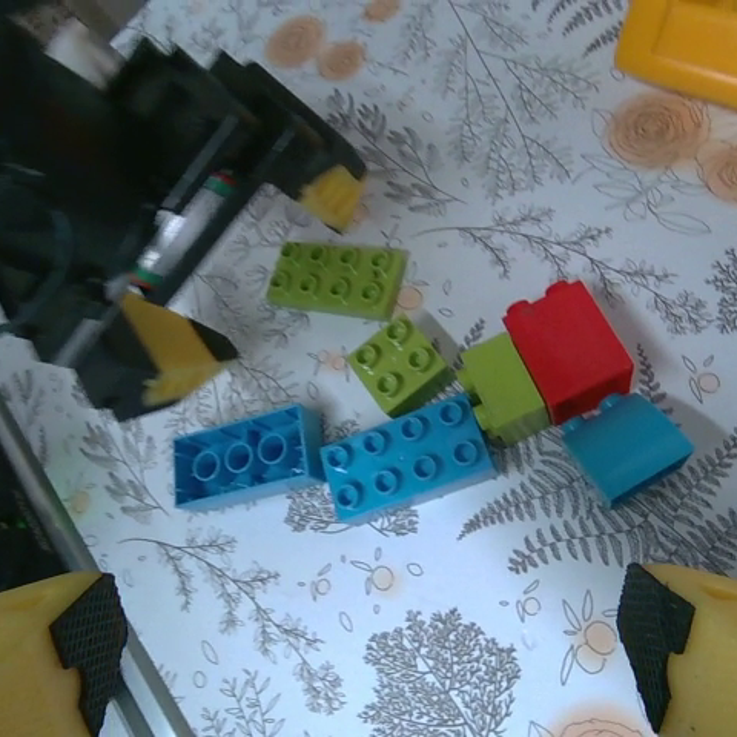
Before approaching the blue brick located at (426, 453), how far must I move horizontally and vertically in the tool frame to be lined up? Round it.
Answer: The gripper should go 1 inch right and 2 inches down.
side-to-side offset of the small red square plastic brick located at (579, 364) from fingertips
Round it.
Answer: Right: 3 inches.
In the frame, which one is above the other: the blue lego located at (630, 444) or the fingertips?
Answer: The blue lego located at (630, 444) appears above the fingertips in the frame.
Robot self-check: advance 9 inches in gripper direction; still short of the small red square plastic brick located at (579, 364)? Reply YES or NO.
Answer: NO.
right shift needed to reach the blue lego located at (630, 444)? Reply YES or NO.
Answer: YES.
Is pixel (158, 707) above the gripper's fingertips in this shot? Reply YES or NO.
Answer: NO.
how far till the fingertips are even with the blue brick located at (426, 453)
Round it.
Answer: About 5 inches.
